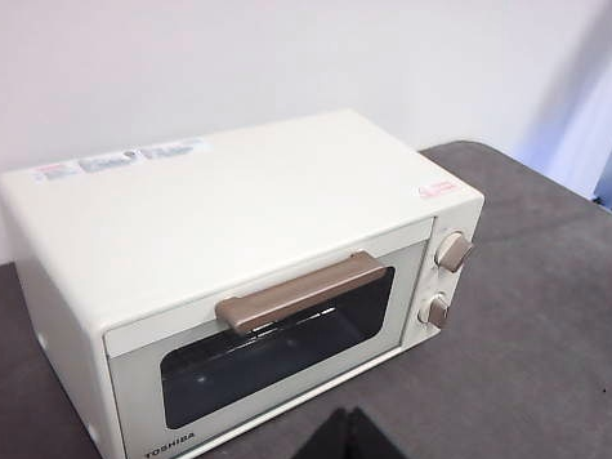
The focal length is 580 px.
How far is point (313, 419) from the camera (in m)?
0.576
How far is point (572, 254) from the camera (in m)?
0.863
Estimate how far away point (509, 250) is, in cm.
85.1
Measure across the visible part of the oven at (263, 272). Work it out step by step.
Physical span ≈ 26.6 cm
Edge pixels: (195, 138), (323, 391)
Apparent span = √((323 - 195)² + (391 - 138)²) = 284 px
